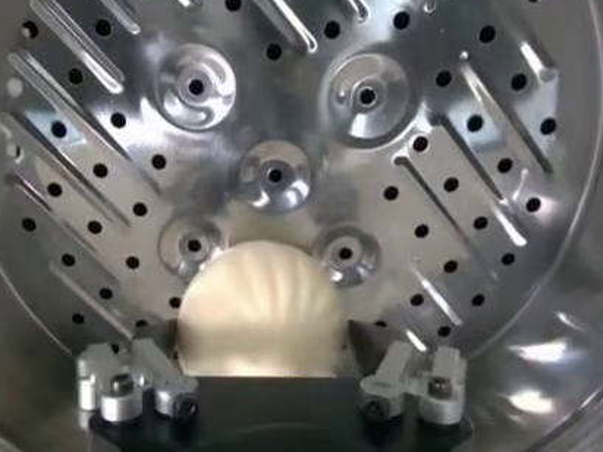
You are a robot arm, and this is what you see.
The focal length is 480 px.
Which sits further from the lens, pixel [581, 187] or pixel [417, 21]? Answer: pixel [581, 187]
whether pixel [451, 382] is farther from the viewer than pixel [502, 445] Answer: No.
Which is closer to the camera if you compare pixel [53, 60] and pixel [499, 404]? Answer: pixel [53, 60]
